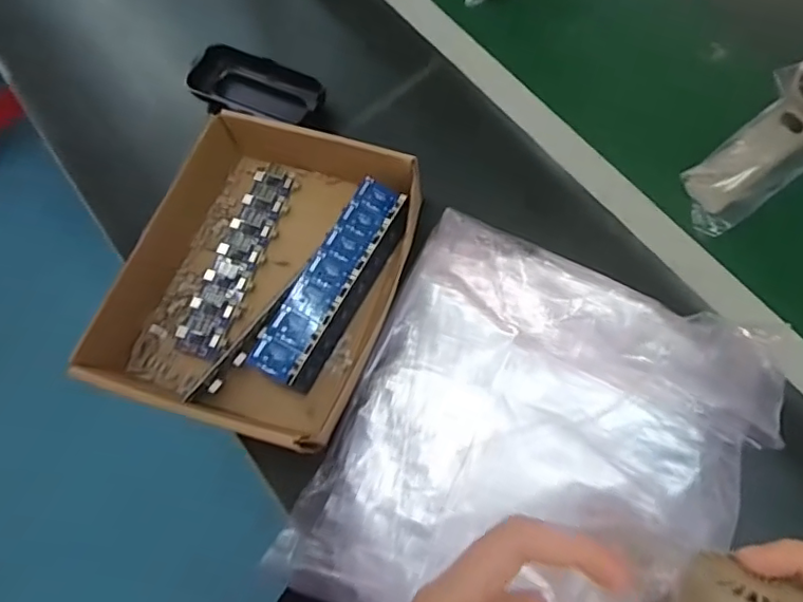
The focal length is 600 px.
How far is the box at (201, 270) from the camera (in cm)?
41.0
